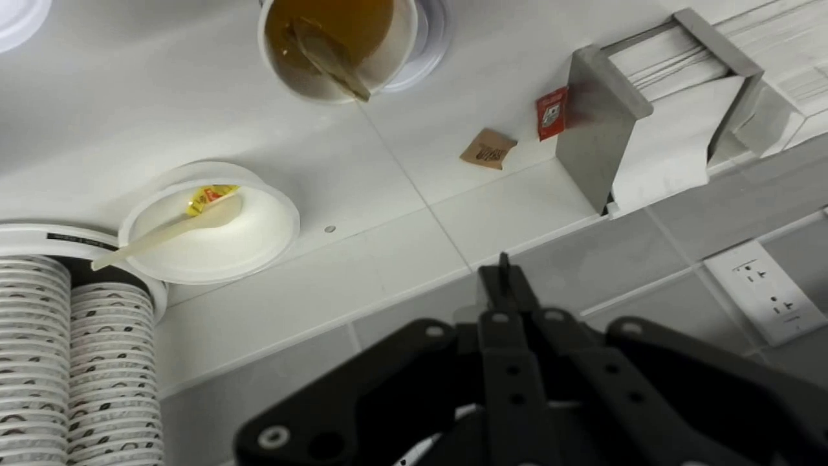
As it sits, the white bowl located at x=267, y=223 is 2 in tall.
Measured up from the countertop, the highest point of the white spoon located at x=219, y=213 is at 3 in.
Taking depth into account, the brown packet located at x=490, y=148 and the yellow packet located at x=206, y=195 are 13 in apart.
